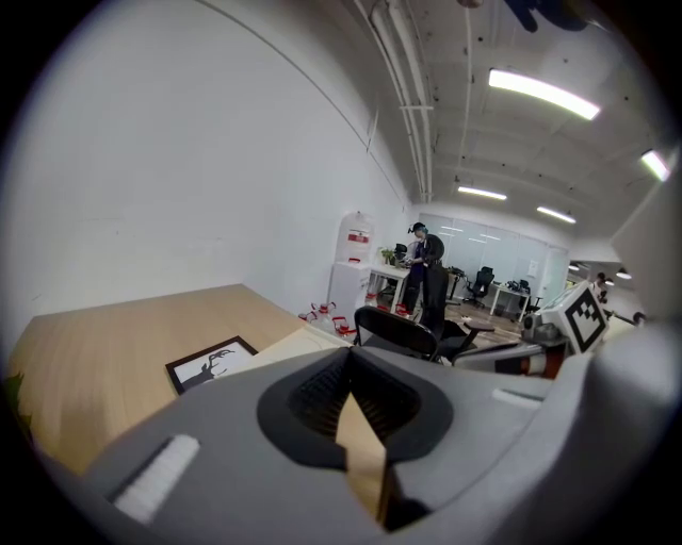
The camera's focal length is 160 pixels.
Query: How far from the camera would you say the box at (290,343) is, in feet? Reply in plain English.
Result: Roughly 1.1 ft from the viewpoint.
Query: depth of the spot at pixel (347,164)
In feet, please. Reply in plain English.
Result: Depth: 4.3 ft.
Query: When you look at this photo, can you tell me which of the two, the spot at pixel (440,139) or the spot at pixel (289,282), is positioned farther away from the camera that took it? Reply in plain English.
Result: The spot at pixel (440,139) is further away.
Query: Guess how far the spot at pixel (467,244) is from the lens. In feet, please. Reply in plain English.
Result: Roughly 12.4 ft.
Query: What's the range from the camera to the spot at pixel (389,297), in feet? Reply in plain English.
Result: The spot at pixel (389,297) sits about 10.8 ft away.
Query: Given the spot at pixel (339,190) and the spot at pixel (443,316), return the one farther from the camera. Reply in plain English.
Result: It would be the spot at pixel (339,190).
